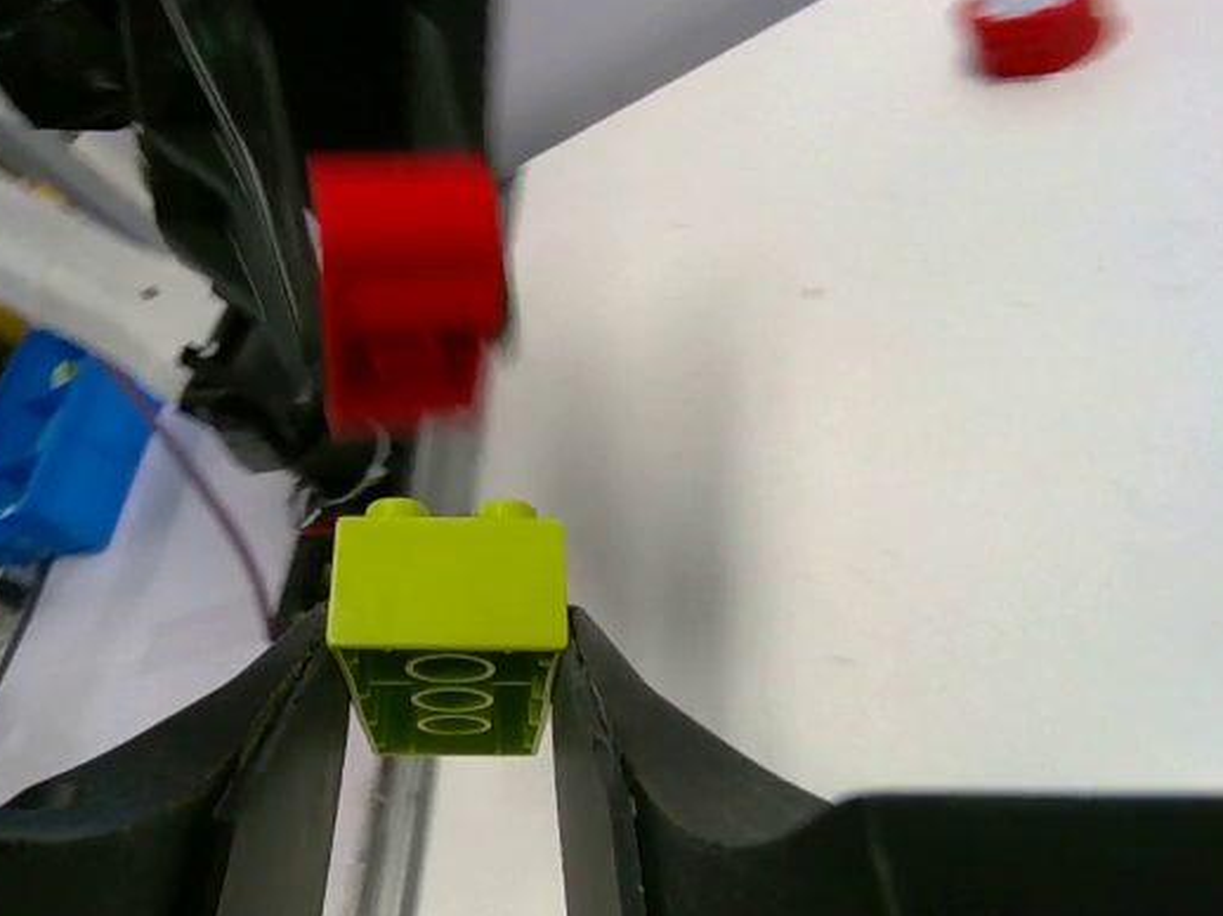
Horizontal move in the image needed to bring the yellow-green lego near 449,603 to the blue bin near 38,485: left.
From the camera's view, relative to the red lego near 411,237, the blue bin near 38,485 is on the left.
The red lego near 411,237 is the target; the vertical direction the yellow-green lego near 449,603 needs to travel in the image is up.
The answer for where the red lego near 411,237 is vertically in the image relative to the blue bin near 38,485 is up.
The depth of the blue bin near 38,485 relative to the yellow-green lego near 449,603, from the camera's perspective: farther.
